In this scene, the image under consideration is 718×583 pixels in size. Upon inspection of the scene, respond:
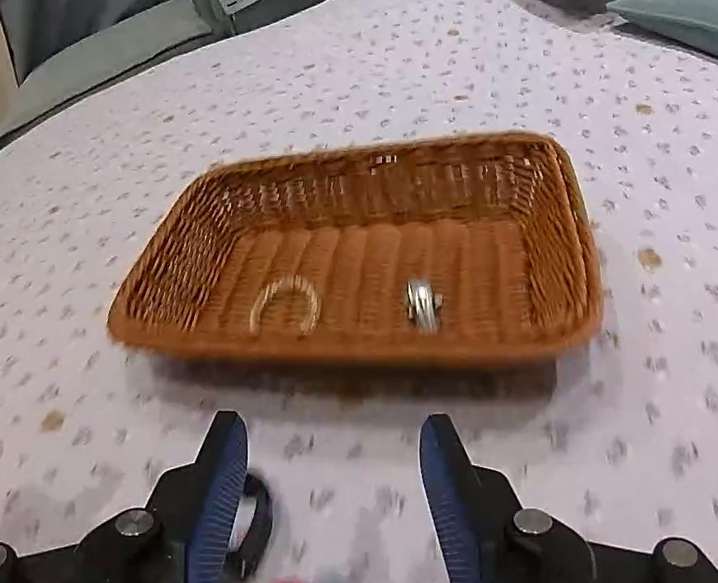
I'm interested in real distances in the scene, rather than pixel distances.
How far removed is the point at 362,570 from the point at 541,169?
27.1 cm

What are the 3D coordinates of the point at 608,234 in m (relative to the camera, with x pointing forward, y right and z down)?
(0.337, 0.183, -0.041)

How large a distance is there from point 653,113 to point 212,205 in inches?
17.93

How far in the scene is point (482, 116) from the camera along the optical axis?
1.669 feet

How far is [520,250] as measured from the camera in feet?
1.10

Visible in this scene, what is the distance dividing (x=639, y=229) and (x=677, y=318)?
89 millimetres

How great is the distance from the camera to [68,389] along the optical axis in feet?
1.08

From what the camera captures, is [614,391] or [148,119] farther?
[148,119]

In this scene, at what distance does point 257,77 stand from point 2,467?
0.65 meters

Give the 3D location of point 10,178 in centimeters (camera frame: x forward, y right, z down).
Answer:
(69.7, -58.9, -19.4)

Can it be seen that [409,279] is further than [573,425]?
Yes

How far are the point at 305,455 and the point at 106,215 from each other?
38.7 centimetres

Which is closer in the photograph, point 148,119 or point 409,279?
point 409,279

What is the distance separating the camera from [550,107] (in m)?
0.51

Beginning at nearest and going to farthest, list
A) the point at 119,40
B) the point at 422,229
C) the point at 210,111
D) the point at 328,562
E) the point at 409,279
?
the point at 328,562
the point at 409,279
the point at 422,229
the point at 210,111
the point at 119,40

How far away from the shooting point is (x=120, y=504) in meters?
0.26

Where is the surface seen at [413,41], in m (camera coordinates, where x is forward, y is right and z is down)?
(0.710, 0.086, -0.383)

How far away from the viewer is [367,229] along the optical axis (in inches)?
15.31

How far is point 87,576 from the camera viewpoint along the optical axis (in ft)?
0.20

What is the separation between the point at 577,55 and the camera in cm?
57.2

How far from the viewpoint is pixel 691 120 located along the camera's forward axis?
16.87 inches

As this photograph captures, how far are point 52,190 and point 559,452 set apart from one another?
0.67 metres

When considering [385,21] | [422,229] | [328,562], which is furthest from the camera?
[385,21]
